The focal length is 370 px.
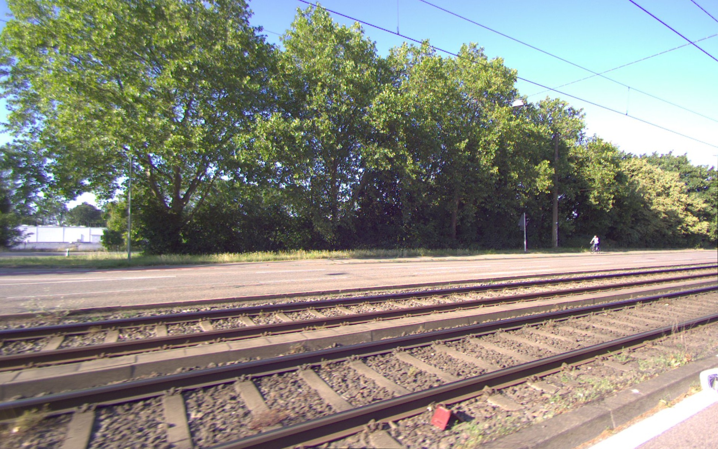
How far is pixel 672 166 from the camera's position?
184ft

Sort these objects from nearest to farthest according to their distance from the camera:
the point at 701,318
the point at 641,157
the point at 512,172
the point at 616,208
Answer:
the point at 701,318 → the point at 512,172 → the point at 616,208 → the point at 641,157

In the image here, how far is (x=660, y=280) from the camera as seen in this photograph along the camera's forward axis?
481 inches

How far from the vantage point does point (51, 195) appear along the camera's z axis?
24.1 metres

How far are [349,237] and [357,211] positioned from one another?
3677 millimetres

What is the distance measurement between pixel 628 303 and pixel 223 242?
2559cm

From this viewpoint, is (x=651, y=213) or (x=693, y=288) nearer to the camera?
(x=693, y=288)

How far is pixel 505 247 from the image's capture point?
117 ft

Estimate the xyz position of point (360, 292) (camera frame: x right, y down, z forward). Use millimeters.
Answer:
(-30, 1509, 8923)

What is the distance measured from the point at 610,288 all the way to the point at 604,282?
4.85ft

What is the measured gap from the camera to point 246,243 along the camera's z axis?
2783cm

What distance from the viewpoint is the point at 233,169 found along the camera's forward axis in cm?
1939

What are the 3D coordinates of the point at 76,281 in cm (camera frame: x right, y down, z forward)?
(-862, 158, 1112)

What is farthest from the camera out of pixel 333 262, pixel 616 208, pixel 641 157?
pixel 641 157

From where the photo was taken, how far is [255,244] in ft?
90.3

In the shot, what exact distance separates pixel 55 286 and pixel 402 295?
9461 mm

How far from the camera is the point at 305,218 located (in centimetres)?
2894

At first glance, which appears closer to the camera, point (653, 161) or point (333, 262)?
point (333, 262)

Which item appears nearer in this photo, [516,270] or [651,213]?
[516,270]

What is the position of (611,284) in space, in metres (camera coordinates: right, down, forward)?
(7.36, 1.63, 10.84)

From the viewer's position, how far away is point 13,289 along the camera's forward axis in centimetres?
948

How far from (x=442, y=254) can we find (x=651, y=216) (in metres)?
35.2

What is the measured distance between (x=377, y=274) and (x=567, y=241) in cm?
3545
